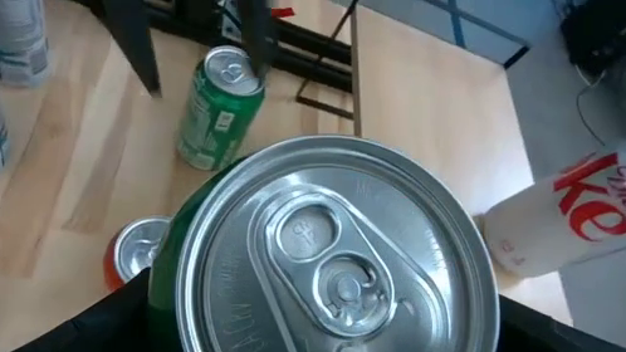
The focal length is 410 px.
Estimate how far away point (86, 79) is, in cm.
43.5
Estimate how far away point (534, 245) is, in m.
0.29
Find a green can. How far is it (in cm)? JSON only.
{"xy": [228, 91], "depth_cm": 33.7}
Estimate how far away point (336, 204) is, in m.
0.07
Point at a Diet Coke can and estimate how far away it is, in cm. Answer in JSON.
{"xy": [596, 209], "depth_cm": 25.3}
